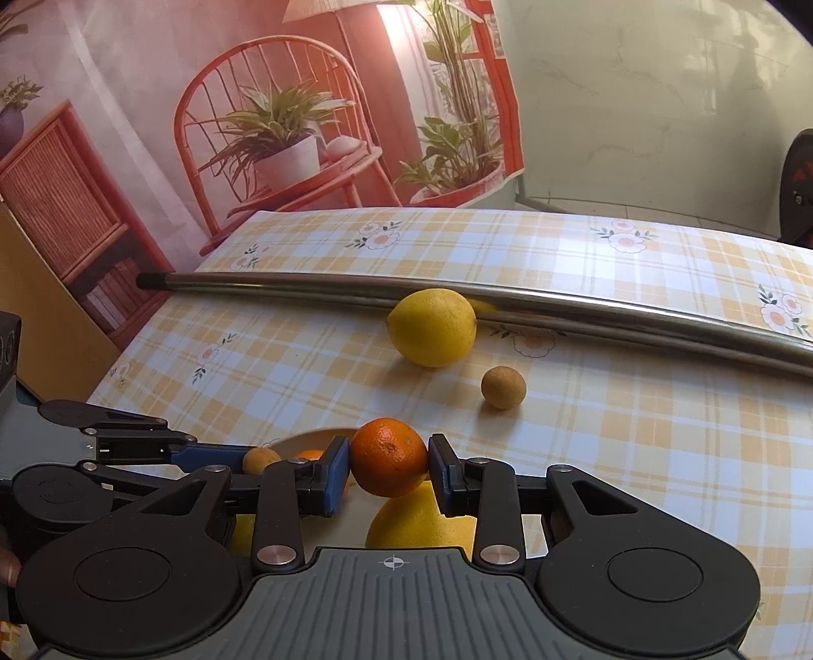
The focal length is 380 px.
camera to the small round brown fruit distance pls
Use a full sentence. The z-distance from the camera to the small round brown fruit is 0.226 m.
camera to the yellow citrus distance pls
Use a full sentence. The z-distance from the camera to the yellow citrus is 0.156 m.
camera to the lemon distance pls
Use a full sentence. The z-distance from the camera to the lemon is 0.246 m.
Would you mind estimating how wide the small round brown fruit is? Use a full sentence. The span of the small round brown fruit from edge to edge is 0.030 m.
